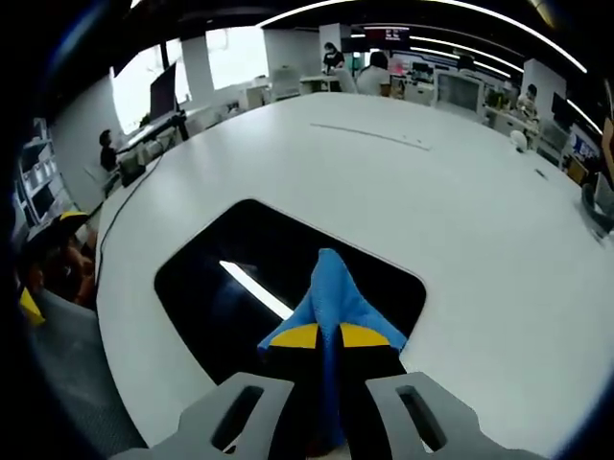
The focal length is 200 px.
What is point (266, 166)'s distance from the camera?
30.6cm

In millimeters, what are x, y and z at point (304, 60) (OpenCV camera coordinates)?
(-395, -5087, 4325)

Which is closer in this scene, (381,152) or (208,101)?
(381,152)

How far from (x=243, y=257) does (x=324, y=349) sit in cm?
11.7

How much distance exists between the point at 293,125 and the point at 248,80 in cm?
519.7

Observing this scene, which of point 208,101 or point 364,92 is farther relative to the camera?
point 208,101

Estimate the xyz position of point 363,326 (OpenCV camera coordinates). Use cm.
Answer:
(2.7, 5.5, 11.0)

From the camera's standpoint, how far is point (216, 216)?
0.231m

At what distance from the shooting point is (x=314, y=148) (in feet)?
1.118

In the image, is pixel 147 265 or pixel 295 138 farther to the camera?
pixel 295 138

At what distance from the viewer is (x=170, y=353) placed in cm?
11.5

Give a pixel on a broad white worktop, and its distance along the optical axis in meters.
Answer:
(460, 201), 0.217 meters

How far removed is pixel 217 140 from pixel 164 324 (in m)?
0.503

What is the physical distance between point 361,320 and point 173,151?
0.722 m

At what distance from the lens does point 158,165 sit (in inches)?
17.45

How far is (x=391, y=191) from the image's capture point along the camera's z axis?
0.236m

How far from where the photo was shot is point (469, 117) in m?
1.113

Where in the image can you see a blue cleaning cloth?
(333, 299)

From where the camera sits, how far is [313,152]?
32.5cm
